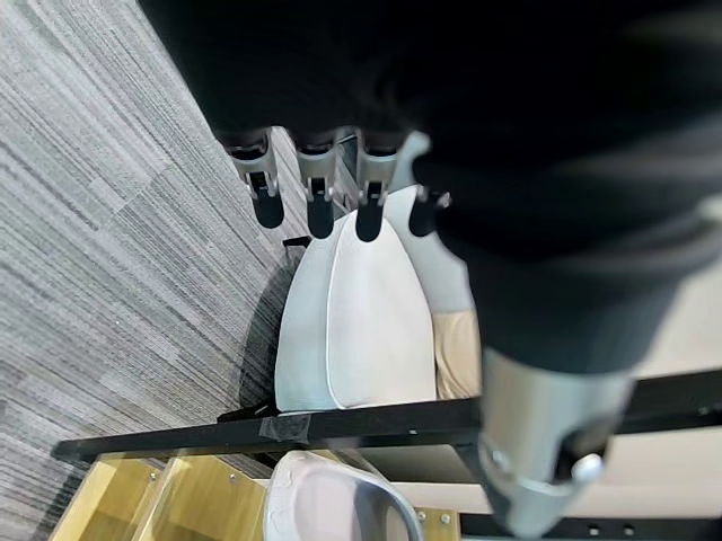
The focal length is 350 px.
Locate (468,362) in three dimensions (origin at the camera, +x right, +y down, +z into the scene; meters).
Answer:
(0.282, 0.200, 0.984)

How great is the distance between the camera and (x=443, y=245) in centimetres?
8.0

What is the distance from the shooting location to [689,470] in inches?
11.98

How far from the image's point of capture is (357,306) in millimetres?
764

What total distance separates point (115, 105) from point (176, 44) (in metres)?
0.94

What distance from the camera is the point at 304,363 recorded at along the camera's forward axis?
74.9 cm

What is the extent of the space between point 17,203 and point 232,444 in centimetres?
58.1

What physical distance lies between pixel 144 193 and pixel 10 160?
0.754ft

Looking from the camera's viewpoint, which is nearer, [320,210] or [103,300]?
[320,210]

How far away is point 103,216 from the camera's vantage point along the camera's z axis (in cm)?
68.0

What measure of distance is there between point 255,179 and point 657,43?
0.14 meters

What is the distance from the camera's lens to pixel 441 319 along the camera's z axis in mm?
1130

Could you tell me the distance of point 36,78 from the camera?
631 mm

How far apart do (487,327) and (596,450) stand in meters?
0.05

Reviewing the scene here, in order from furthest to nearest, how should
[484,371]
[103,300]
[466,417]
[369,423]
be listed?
[103,300] > [369,423] > [466,417] > [484,371]

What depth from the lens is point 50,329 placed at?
556mm

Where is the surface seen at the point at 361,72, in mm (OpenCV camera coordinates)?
(-1, -39, 63)

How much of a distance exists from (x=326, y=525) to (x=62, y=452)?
457 mm

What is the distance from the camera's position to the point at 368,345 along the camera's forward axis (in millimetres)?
727

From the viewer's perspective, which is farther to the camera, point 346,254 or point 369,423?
point 346,254

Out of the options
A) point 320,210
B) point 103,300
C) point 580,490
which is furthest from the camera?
point 103,300

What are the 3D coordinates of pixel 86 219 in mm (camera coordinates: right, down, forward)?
(-526, -135, 652)

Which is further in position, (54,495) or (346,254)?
(346,254)
